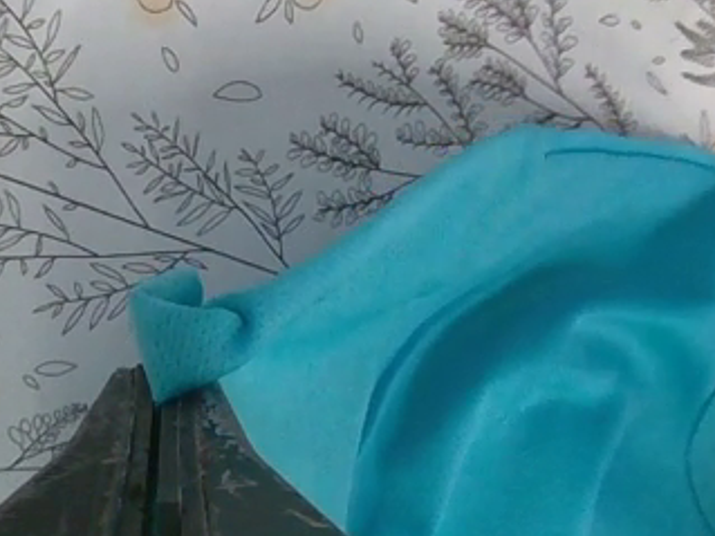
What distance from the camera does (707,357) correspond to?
0.932 ft

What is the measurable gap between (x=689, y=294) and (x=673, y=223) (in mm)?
19

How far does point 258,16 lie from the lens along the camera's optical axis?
22.1cm

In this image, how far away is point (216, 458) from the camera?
10.2 centimetres

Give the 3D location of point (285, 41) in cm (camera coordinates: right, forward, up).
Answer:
(-1.8, 22.6, 5.3)

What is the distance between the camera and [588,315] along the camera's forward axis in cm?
25.7

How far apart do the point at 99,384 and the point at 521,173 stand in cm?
11.0

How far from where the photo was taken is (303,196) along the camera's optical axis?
235mm

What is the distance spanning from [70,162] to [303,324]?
0.063 metres

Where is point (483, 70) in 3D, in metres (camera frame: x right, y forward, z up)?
(0.030, 0.253, 0.050)

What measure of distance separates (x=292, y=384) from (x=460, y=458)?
2.12 inches

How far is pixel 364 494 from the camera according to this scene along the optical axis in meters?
0.235

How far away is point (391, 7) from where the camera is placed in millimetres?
238

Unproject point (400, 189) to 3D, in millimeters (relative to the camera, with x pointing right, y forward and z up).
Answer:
(9, 247, 20)

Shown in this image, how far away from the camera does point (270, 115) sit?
0.227 meters

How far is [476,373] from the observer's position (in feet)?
0.795

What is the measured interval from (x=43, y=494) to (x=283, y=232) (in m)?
0.149
